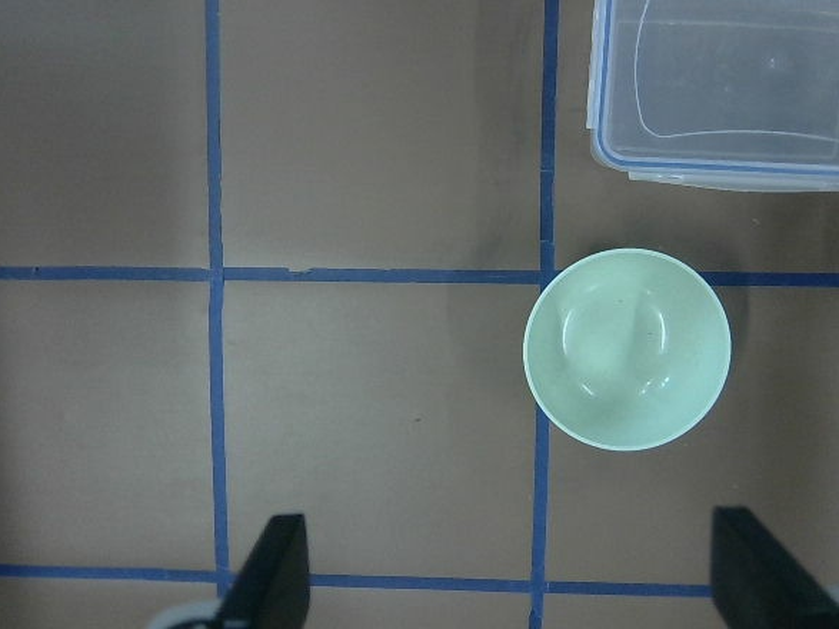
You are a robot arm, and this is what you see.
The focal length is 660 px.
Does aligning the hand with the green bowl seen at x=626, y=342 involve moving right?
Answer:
yes
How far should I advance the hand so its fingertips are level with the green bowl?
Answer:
around 31.8 cm
